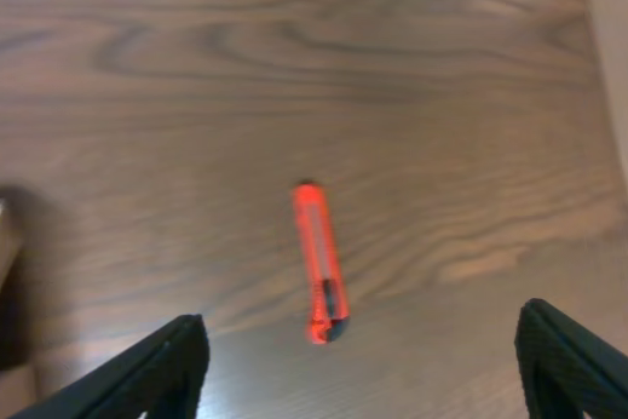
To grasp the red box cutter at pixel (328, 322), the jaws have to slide left.
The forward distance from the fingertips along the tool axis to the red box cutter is 21 cm.
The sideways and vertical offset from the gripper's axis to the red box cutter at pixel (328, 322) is 2 cm left and 19 cm down.
